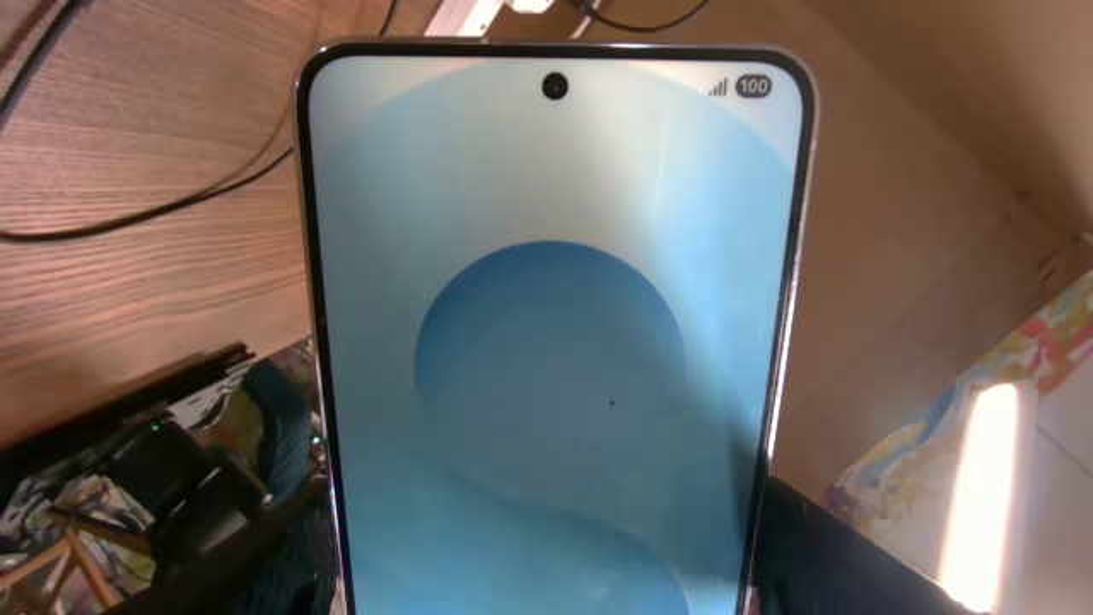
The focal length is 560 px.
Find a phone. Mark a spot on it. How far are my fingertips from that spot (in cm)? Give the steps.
Where the fingertips would meet: at (542, 504), depth: about 9.5 cm
Phone: at (552, 187), depth: about 8.0 cm
Ahead = object depth - fingertip depth = 8.0 - 9.5 = -1.5 cm
Right of the fingertips: about 0.2 cm
Down from the fingertips: about -5.1 cm
Straight-line distance = sqrt(ahead^2 + right^2 + down^2) = sqrt((-1.5)^2 + 0.2^2 + (-5.1)^2) = 5.3 cm
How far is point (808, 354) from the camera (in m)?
0.900
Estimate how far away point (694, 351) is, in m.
0.086
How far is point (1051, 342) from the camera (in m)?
2.000
